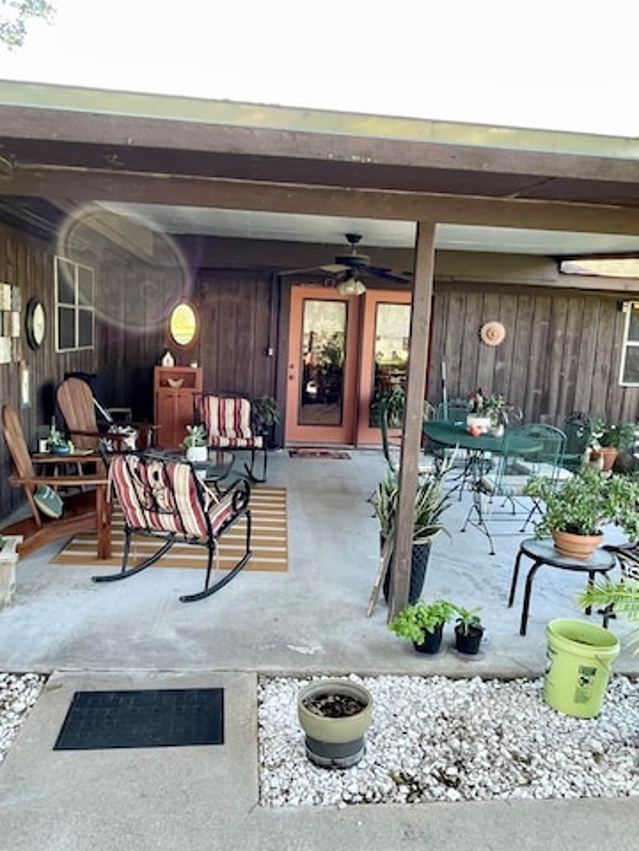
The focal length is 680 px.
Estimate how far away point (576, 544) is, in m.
3.18
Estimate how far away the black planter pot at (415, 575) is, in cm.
353.9
